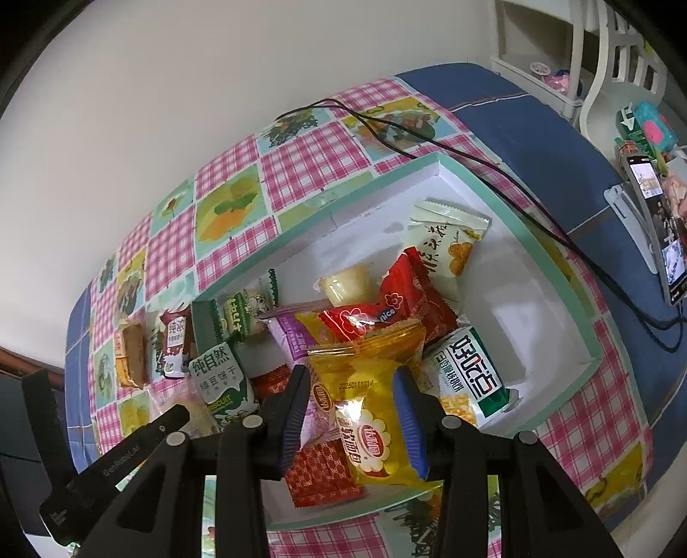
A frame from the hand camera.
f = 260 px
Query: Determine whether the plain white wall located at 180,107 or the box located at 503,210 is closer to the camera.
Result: The box
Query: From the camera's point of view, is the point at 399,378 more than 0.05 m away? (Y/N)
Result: Y
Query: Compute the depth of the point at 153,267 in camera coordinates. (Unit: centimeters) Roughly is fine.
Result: 33 cm
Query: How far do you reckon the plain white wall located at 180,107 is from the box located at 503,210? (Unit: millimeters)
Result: 465 mm
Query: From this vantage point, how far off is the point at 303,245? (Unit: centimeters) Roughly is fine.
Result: 25 cm
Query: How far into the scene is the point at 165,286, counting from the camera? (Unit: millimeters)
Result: 305 mm
